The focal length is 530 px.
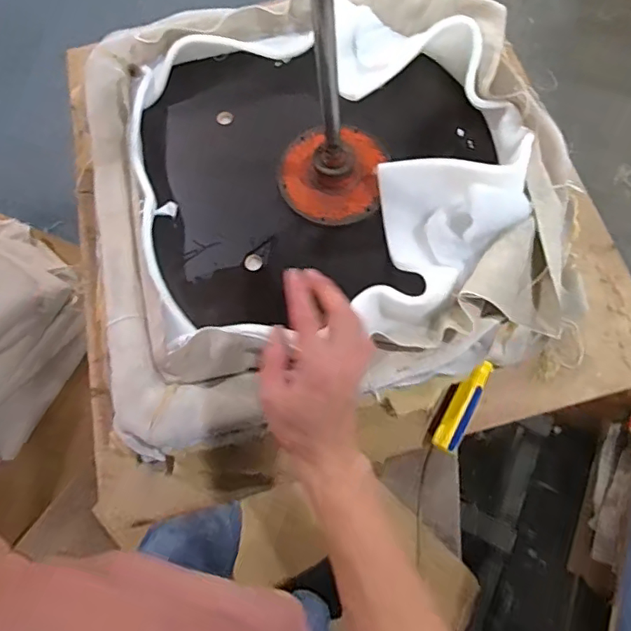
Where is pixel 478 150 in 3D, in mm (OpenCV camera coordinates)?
(215, -219, 661)

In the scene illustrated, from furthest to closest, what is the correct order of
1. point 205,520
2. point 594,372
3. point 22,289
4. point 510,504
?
point 510,504 → point 22,289 → point 205,520 → point 594,372

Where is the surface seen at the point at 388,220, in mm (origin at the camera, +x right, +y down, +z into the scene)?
(88, -117, 622)

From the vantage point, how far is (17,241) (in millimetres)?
1531

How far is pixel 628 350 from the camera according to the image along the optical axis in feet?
2.172

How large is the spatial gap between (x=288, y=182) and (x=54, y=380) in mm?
1181

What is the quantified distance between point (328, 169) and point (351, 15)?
0.814ft

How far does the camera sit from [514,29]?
6.848 feet

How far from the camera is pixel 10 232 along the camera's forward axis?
1570 millimetres

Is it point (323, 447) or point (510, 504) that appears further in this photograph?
point (510, 504)

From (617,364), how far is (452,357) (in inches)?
9.03

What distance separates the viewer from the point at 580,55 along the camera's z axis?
2.029m

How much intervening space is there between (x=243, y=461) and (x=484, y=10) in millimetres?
642

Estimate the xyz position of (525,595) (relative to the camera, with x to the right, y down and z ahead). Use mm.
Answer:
(578, 742, 1598)

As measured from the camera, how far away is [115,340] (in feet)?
2.019

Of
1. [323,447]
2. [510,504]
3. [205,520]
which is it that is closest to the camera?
[323,447]

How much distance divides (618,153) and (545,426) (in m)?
1.057

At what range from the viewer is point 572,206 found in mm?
635

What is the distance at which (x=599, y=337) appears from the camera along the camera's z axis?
2.201ft

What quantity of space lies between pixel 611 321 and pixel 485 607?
3.471 ft

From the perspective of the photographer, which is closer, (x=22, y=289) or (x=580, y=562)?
(x=22, y=289)

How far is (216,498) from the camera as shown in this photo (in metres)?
0.663

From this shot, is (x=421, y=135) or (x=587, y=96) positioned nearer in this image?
(x=421, y=135)
